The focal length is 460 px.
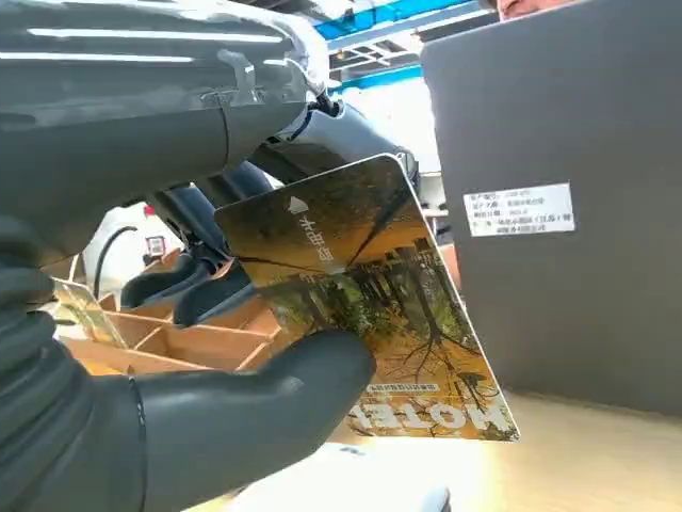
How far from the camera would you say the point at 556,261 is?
278 millimetres

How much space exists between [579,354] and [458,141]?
163mm

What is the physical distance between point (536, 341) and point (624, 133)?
14.8 centimetres

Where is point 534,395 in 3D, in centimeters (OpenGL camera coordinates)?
(14.3, -10.3, -32.5)

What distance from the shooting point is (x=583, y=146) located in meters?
0.244

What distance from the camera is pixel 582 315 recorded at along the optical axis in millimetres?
281

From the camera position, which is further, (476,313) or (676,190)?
(476,313)

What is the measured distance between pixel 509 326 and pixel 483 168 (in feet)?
0.376

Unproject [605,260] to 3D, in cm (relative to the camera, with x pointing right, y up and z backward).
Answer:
(15.8, -0.3, -26.0)

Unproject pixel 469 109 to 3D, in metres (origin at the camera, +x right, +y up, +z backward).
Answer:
(0.080, 0.091, -0.276)

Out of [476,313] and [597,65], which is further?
[476,313]

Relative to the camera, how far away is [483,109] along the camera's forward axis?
0.270 m

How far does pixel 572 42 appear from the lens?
22.8 cm

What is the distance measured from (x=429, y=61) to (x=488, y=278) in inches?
5.85

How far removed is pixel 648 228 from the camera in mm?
240

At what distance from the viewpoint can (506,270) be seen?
0.301 meters

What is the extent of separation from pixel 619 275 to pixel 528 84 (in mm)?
124

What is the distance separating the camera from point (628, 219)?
244mm

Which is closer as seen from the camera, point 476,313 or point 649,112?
point 649,112

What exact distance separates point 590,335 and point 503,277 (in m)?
0.066

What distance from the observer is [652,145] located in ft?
0.735
